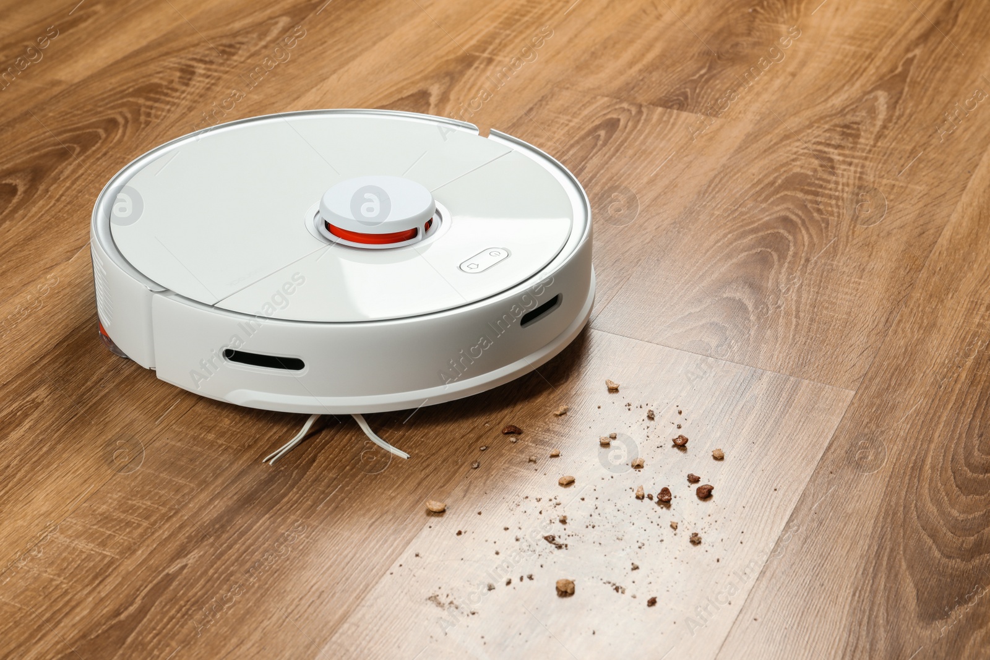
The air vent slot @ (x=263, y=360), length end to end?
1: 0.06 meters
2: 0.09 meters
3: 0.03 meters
1

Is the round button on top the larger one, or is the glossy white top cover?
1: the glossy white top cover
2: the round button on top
1

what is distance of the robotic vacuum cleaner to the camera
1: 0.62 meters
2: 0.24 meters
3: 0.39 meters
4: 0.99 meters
4

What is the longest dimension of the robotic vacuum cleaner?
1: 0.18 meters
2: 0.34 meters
2

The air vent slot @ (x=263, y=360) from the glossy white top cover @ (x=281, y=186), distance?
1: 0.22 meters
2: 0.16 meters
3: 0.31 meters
2

